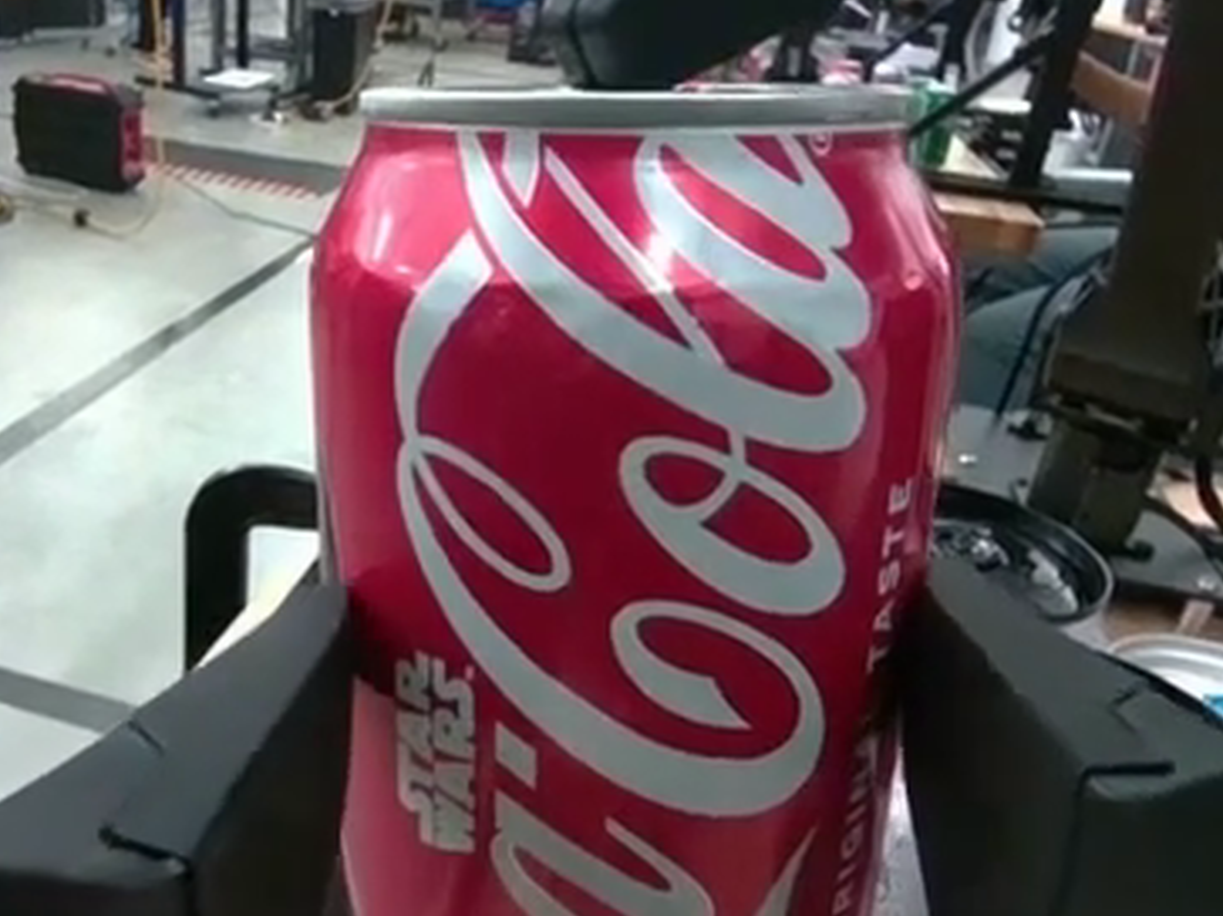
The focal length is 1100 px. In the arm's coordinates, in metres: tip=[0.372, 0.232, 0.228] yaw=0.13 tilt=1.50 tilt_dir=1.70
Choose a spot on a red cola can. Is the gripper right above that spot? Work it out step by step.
Red cola can: at (635, 537)
Going straight down, the gripper lands at: (555, 637)
Gap right in the picture ≈ 0.003 m
Gap up in the picture ≈ -0.018 m (measured in the arm's xy plane; from this camera angle, the point appears above the landing spot)
Picture right, in the arm's axes = (cos(yaw), sin(yaw)) = (cos(0.13), sin(0.13)) = (0.992, 0.130)
Picture up, in the arm's axes = (-sin(yaw), cos(yaw)) = (-0.130, 0.992)
Move = gap right · picture right + gap up · picture up = 0.003 · (0.992, 0.130) + (-0.018) · (-0.130, 0.992) = (0.005, -0.017) m
Goal = tip + move = (0.372, 0.232) + (0.005, -0.017) = (0.377, 0.215) m
Length of the move = √(0.005² + (-0.017)²) = 0.018 m
Lined up (within 0.02 m)? 0.018 < 0.02, so yes
